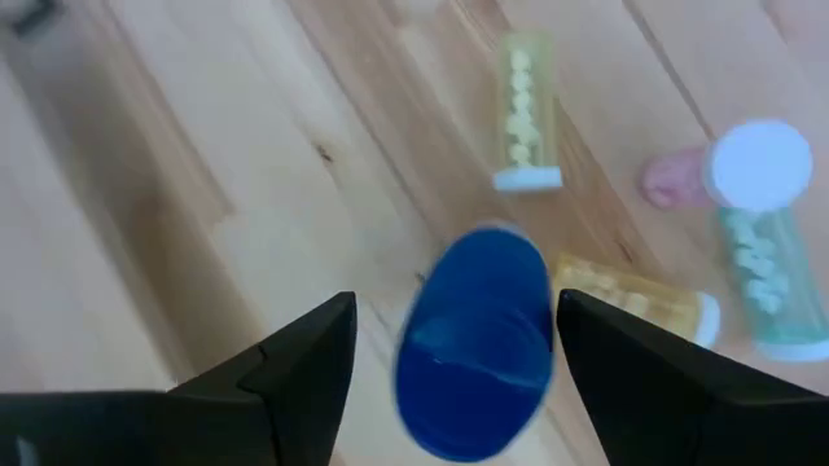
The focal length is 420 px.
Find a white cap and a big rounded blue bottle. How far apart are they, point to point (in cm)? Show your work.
White cap: pixel (758, 167), depth: about 11.9 cm
Big rounded blue bottle: pixel (473, 370), depth: about 10.3 cm
Offset in the image plane: about 9.9 cm
Depth offset = 11.9 - 10.3 = 1.6 cm
Straight-line distance = sqrt(offset in the image plane^2 + depth offset^2) = sqrt(9.9^2 + 1.6^2) = 10.0 cm
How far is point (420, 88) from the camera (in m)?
0.192
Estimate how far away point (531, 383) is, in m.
0.102
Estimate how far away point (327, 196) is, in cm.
20.0
